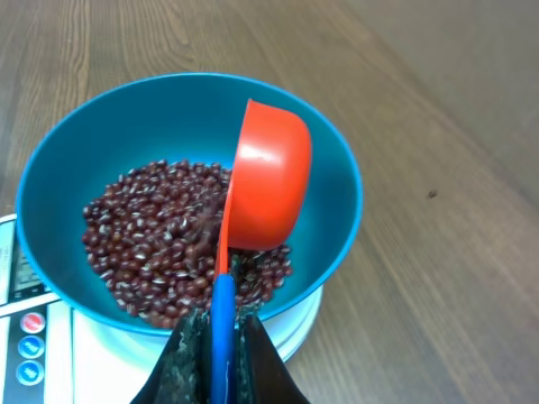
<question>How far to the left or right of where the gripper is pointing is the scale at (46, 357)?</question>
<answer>Left 10.4 centimetres.</answer>
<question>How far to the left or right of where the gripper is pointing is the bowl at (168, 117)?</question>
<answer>Left 4.3 centimetres.</answer>
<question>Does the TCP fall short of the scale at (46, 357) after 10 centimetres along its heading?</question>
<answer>No.</answer>
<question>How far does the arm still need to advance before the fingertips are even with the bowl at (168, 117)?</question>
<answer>Roughly 17.5 centimetres.</answer>
